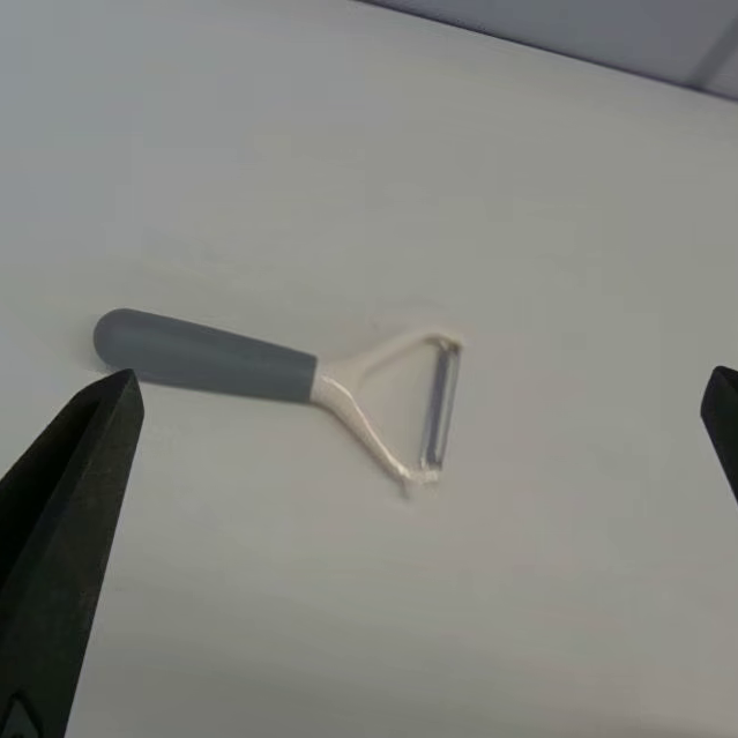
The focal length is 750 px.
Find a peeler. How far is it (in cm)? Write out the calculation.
Pixel: (193, 356)
Opposite edges: (106, 361), (451, 412)
Size in pixels = sqrt((451 - 106)**2 + (412 - 361)**2) = 349 px
Physical size ~ 13.8 cm
Distance from the camera = focal length * physical size / size in pixels = 750 * 13.8 / 349 = 29.7 cm
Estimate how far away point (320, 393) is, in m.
0.305
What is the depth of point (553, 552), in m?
0.302
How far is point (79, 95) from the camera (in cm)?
32.5
